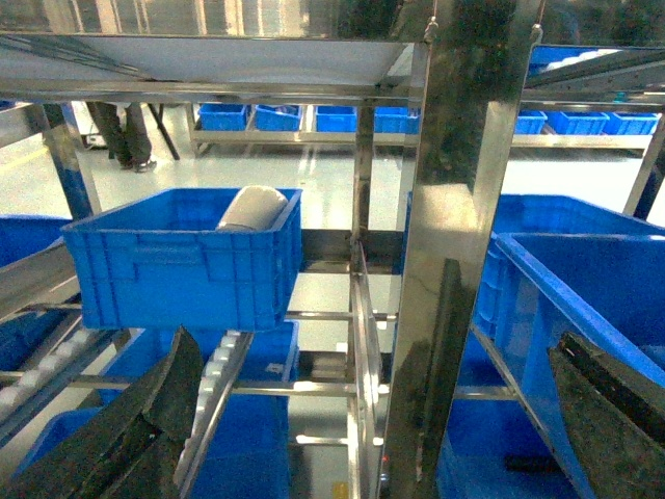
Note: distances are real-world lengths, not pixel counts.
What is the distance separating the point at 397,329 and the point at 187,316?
1.622 feet

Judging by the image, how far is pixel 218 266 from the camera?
24.27 inches

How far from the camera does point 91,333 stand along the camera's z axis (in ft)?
2.16

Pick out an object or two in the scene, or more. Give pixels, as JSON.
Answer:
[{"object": "wide post", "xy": [457, 208]}]

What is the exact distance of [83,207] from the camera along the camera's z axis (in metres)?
0.99

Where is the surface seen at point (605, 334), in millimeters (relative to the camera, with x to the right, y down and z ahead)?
(213, 62, 338)

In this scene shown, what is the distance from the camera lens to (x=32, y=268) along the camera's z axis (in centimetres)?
84.7

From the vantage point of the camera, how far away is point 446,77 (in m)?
0.16

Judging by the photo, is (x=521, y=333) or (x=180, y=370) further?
(x=521, y=333)

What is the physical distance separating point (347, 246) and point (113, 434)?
0.98 metres

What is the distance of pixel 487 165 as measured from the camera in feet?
0.57

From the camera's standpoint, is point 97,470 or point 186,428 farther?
point 186,428

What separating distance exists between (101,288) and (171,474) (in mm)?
637

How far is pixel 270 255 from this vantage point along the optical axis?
24.34 inches

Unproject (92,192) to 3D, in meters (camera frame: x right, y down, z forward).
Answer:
(-0.599, -0.158, 0.996)

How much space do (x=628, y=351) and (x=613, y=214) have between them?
0.64 metres

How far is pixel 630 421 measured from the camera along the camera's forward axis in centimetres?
7.3

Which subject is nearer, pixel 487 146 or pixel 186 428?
pixel 186 428
